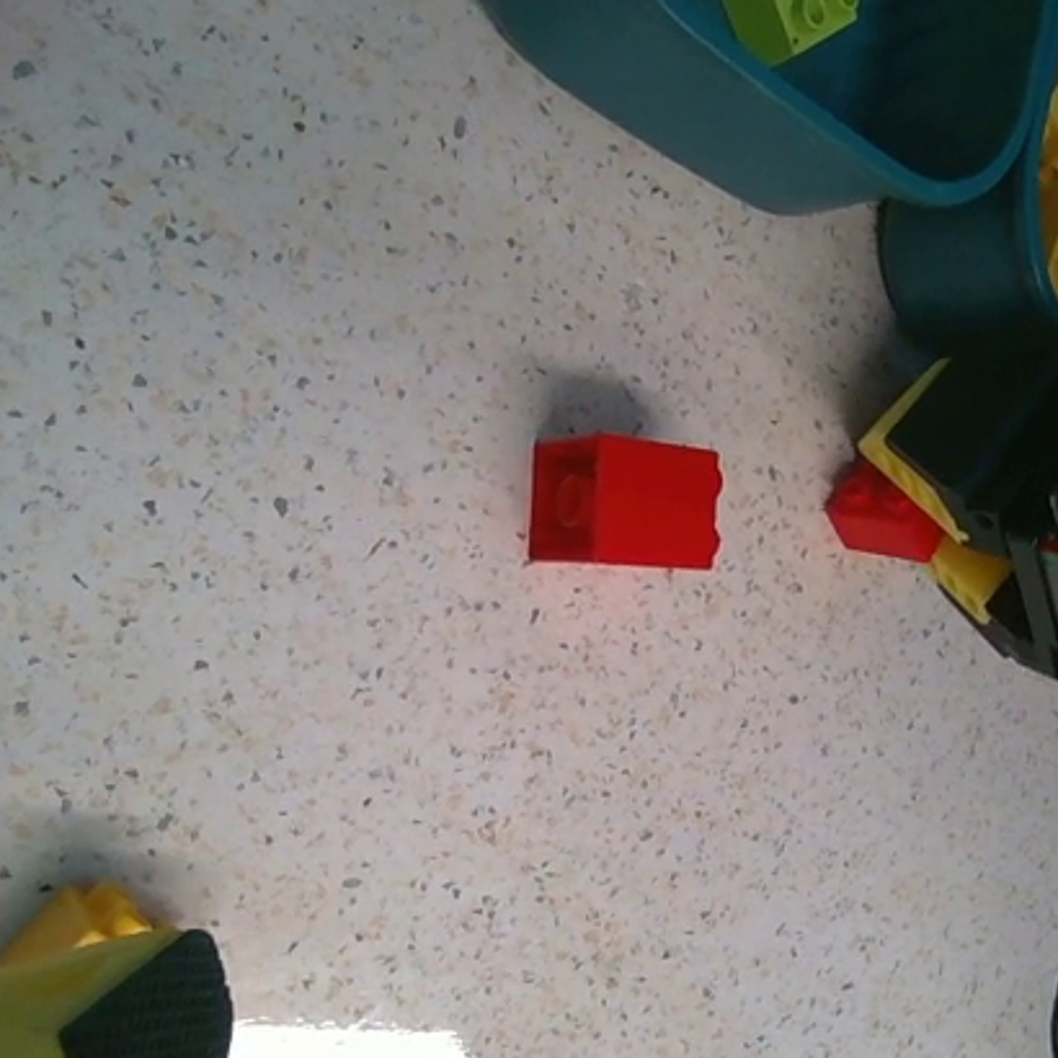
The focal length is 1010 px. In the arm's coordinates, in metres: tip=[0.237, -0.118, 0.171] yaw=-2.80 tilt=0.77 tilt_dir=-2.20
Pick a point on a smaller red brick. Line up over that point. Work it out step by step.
Smaller red brick: pixel (873, 512)
Where the gripper would land: (187, 736)
Offset right in the picture ≈ 0.206 m
Offset up in the picture ≈ 0.052 m
Picture right, in the arm's axes = (cos(yaw), sin(yaw)) = (cos(-2.80), sin(-2.80)) = (-0.942, -0.335)
Picture up, in the arm's axes = (-sin(yaw), cos(yaw)) = (0.335, -0.942)
Move = offset right × picture right + offset up × picture up = 0.206 × (-0.942, -0.335) + 0.052 × (0.335, -0.942) = (-0.177, -0.118) m
Target = tip + move = (0.237, -0.118) + (-0.177, -0.118) = (0.060, -0.236) m
Length of the move = √((-0.177)² + (-0.118)²) = 0.213 m
Lined up to begin with (within 0.02 m)? 0.213 ≥ 0.02, so no
